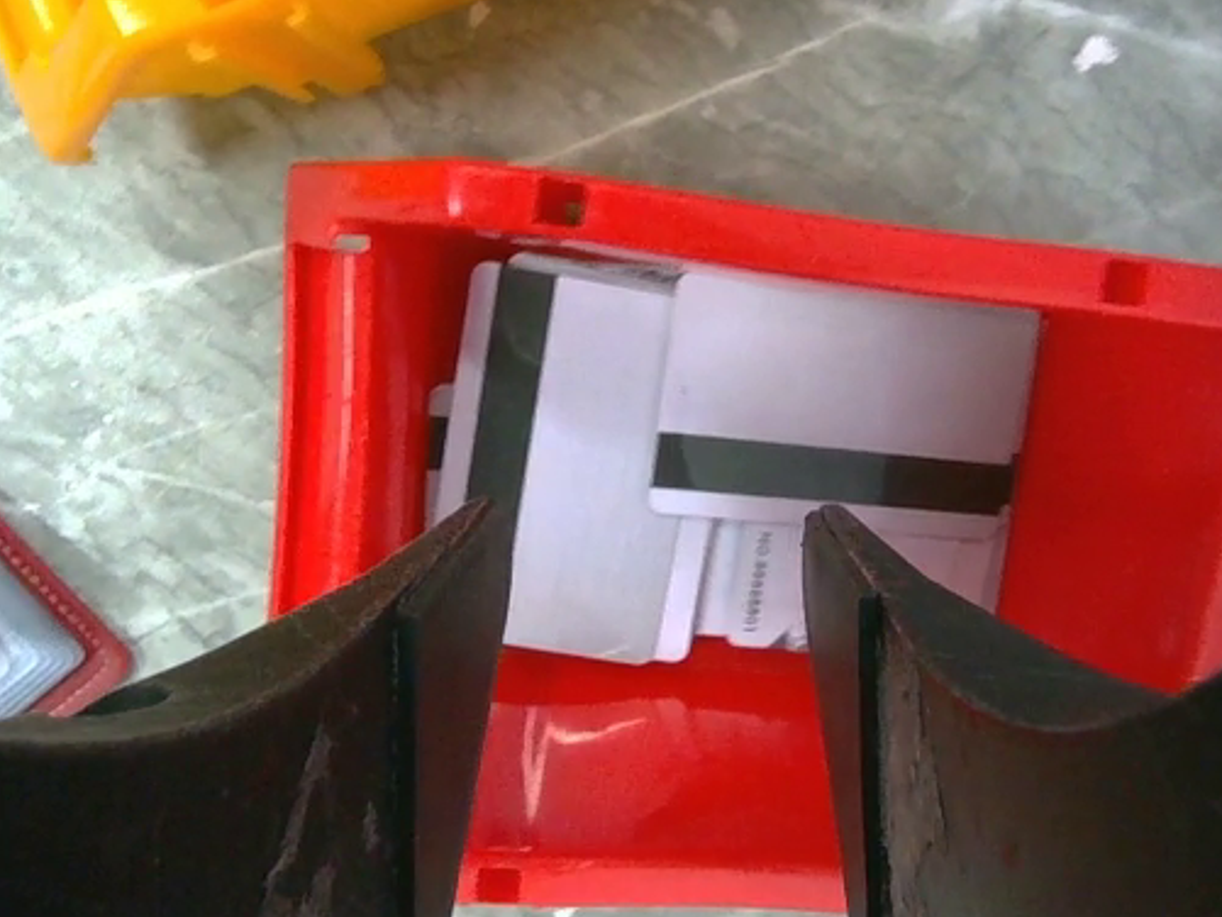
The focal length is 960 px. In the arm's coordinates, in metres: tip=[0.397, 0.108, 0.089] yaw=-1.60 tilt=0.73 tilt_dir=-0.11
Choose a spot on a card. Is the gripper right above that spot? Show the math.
Card: at (811, 396)
Where the gripper would land: (659, 434)
Gap right in the picture ~ 0.035 m
Gap up in the picture ~ 0.008 m
Picture right, in the arm's axes = (cos(yaw), sin(yaw)) = (cos(-1.60), sin(-1.60)) = (-0.029, -1.000)
Picture up, in the arm's axes = (-sin(yaw), cos(yaw)) = (1.000, -0.029)
Move = gap right * picture right + gap up * picture up = 0.035 * (-0.029, -1.000) + 0.008 * (1.000, -0.029) = (0.007, -0.035) m
Target = tip + move = (0.397, 0.108) + (0.007, -0.035) = (0.404, 0.073) m
Distance to move = sqrt(0.007**2 + (-0.035)**2) = 0.036 m
Lined up (within 0.02 m)? 0.036 >= 0.02, so no
